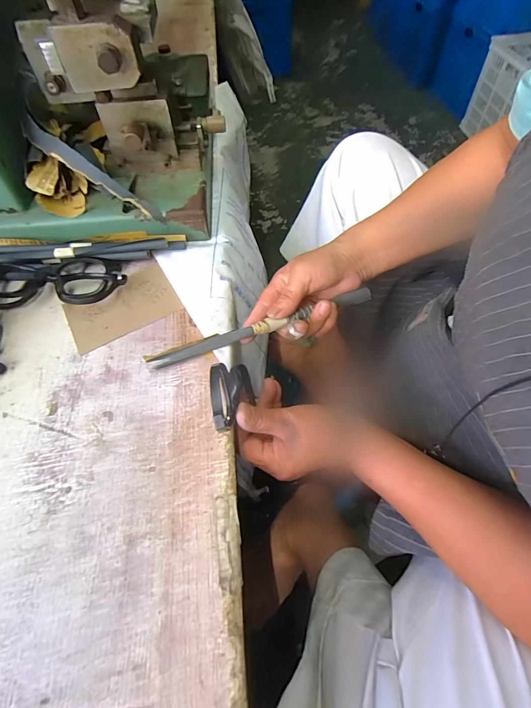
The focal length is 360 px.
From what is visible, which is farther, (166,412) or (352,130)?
(352,130)

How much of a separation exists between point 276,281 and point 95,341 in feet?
0.599

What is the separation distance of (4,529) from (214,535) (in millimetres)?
146

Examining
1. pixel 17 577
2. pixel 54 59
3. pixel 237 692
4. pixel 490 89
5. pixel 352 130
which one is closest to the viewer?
pixel 237 692

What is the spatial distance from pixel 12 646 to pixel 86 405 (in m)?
0.152

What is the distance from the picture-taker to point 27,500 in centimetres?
26.6

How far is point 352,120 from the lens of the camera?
79.08 inches

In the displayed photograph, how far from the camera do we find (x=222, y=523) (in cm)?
25.5

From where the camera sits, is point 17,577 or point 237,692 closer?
point 237,692

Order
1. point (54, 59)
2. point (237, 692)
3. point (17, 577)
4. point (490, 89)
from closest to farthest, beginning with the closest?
point (237, 692) → point (17, 577) → point (54, 59) → point (490, 89)

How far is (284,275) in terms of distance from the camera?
13.71 inches

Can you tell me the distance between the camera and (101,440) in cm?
28.7

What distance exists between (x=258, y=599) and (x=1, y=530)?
34.1 cm

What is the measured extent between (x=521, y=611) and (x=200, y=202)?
0.425 meters

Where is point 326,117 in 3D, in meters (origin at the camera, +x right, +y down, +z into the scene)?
(0.363, -1.428, 2.042)

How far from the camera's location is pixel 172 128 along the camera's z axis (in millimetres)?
372

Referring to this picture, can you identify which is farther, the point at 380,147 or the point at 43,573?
the point at 380,147

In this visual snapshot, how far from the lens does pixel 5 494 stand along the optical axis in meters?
0.268

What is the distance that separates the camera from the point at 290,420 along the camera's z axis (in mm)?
306

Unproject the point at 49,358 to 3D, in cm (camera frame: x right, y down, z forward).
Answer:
(-19.9, 0.2, 32.8)

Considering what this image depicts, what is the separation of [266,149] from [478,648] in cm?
209.5

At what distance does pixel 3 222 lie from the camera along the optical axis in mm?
372

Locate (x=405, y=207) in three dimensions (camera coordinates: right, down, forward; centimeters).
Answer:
(13.4, -14.2, 33.4)
